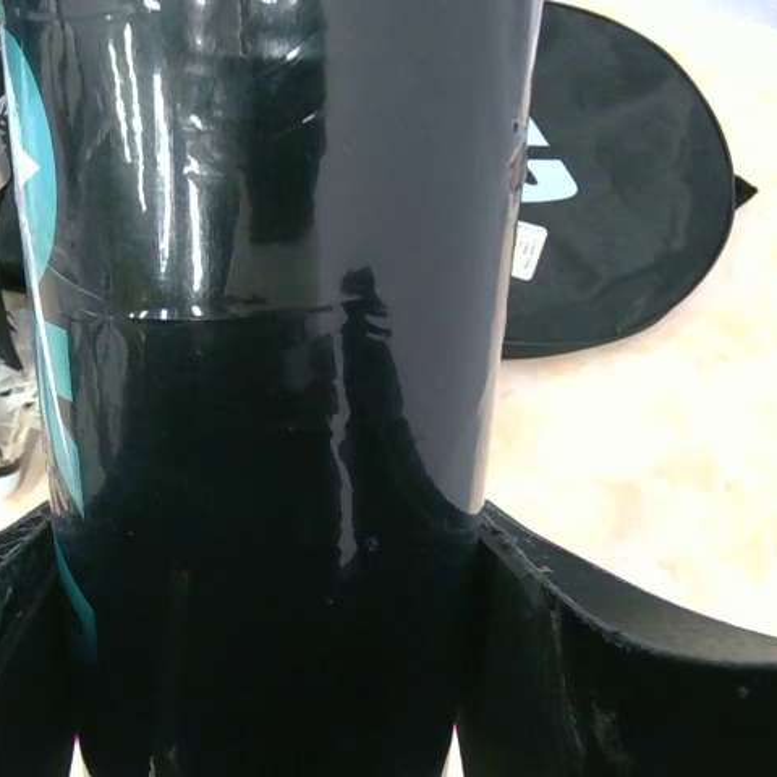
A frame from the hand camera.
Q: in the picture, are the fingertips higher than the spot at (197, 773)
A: yes
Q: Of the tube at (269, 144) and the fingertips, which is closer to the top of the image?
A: the tube at (269, 144)
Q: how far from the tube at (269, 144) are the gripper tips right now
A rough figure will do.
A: roughly 9 centimeters
